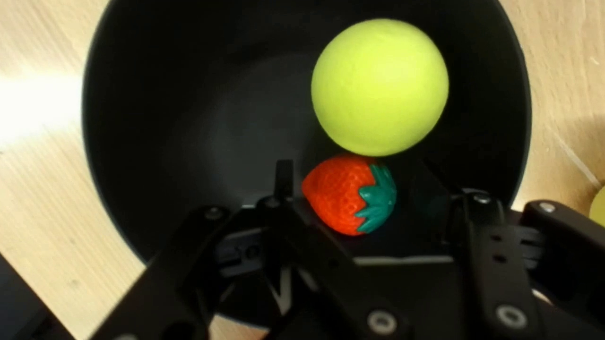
[INFO] the little strawberry located at (x=350, y=193) depth value (centimeters): 15.9
[INFO] lens-to-surface at (x=32, y=106) distance (centimeters): 20.1
[INFO] depth at the surface at (x=418, y=314) (centimeters): 7.6
[INFO] camera range to the surface at (x=110, y=287) (centimeters): 22.7
[INFO] depth reading for the surface at (x=341, y=253) (centimeters): 8.6
[INFO] distant one of the surface at (x=306, y=94), the surface at (x=253, y=234): surface at (x=306, y=94)
[INFO] camera-to-surface at (x=211, y=167) distance (centimeters): 19.8
